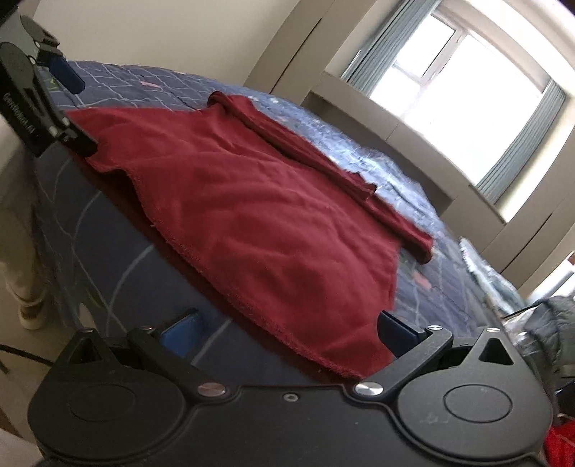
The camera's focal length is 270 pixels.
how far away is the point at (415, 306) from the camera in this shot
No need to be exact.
Approx. 284 mm
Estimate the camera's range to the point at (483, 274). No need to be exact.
Approx. 925 mm
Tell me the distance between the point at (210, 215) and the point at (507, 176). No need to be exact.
Approx. 2685 mm
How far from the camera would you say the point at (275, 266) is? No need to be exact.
Approx. 171 mm
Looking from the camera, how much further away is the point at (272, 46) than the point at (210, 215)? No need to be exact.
Approx. 1593 mm
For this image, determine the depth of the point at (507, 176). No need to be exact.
Approx. 1816 mm
